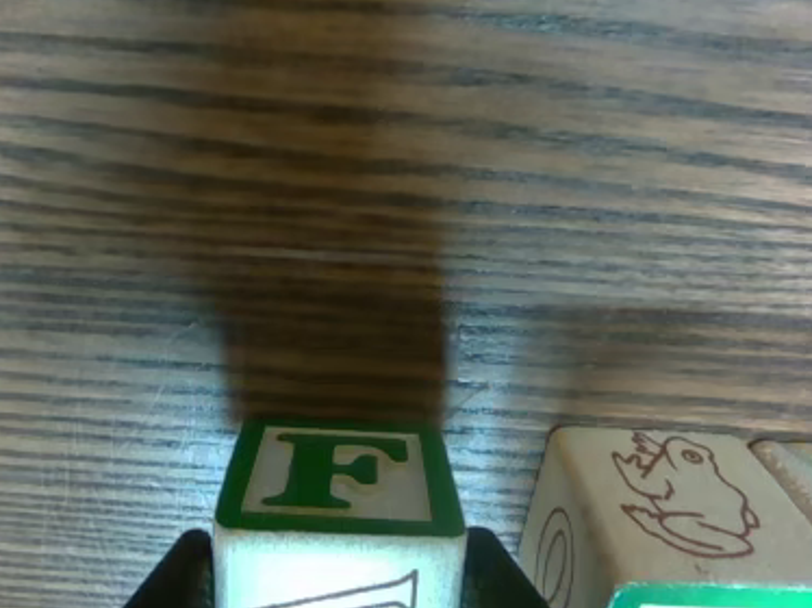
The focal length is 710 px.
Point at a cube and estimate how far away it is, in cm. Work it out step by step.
Location: (341, 517)
Endpoints: (216, 565), (461, 565)
Span in the image = 461 - 216 = 245 px
Physical span ~ 2.8 cm
Distance from the camera = focal length * physical span / span in the image = 710 * 2.8 / 245 = 8.1 cm
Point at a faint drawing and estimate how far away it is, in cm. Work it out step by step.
Location: (698, 515)
Endpoints: (635, 448), (741, 554)
Span in the image = sqrt((741 - 635)**2 + (554 - 448)**2) = 150 px
Physical span ~ 2.0 cm
Distance from the camera = focal length * physical span / span in the image = 710 * 2.0 / 150 = 9.5 cm
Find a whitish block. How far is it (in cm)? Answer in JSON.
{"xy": [693, 580], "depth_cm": 8.1}
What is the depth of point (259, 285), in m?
0.10
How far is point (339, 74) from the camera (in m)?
0.09
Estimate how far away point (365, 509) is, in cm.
8.4
